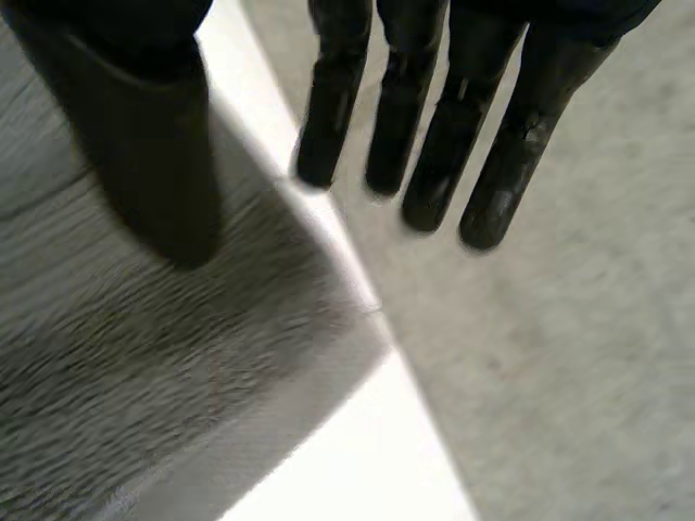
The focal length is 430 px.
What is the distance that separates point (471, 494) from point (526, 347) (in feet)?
0.685

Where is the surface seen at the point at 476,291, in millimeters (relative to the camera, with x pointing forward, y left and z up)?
(543, -168, -44)

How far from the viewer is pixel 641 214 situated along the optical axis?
0.469m

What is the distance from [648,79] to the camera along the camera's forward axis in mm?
459

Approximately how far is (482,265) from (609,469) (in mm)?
277

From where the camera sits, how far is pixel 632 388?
48.1cm

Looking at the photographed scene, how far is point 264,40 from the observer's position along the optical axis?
2.098 ft

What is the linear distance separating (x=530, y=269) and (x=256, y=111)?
389mm

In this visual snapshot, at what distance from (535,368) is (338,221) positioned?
1.032 feet

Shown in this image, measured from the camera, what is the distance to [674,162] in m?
0.454

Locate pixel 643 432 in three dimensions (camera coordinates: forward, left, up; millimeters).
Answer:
(478, -339, -199)

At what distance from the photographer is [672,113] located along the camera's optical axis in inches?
17.82

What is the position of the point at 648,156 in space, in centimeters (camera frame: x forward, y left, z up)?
(46.3, -33.4, 11.0)

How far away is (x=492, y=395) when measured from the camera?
54.1cm

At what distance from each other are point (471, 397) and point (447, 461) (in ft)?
0.294

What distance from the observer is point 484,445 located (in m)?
0.547

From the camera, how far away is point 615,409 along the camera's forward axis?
489 millimetres

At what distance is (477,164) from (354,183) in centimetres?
16.6
